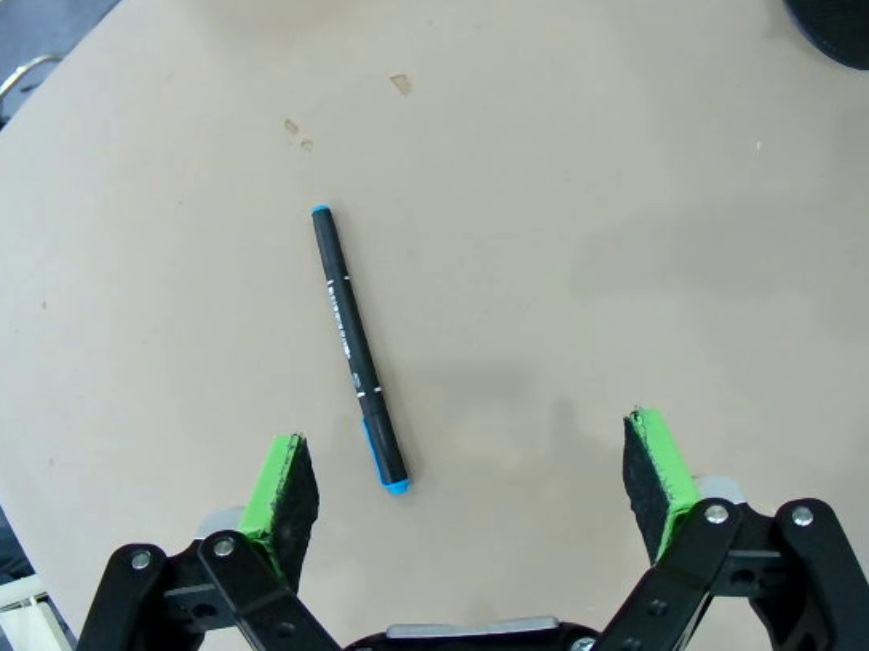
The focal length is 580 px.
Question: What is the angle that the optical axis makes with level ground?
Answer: 80 degrees

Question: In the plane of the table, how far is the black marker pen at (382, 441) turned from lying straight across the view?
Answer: 73 degrees

